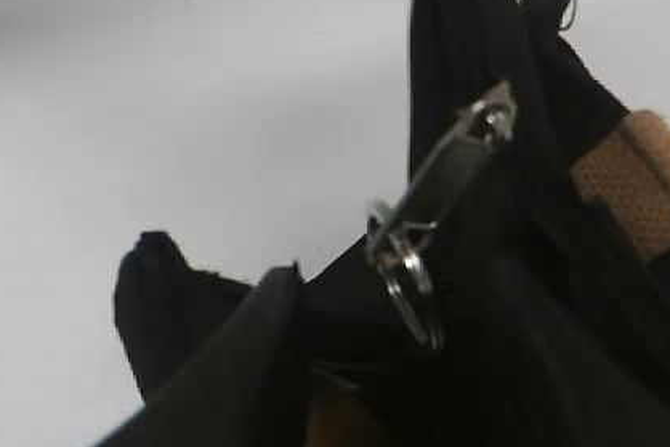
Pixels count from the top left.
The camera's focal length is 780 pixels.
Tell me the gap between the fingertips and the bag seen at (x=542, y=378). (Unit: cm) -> 3.7
